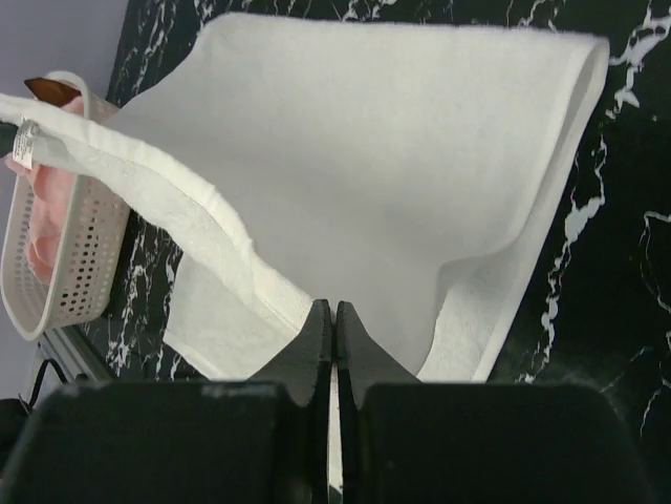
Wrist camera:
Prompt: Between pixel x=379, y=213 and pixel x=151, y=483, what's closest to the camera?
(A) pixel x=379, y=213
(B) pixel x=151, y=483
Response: (B) pixel x=151, y=483

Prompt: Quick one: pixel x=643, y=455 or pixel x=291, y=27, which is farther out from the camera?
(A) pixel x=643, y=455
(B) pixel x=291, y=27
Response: (B) pixel x=291, y=27

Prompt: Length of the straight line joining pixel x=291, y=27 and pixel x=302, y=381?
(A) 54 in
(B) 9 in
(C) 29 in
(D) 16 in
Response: (D) 16 in

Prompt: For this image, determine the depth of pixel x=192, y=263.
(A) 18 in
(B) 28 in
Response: (A) 18 in

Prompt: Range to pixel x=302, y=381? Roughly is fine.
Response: 3 in

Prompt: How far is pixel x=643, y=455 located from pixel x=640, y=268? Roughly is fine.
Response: 4 in

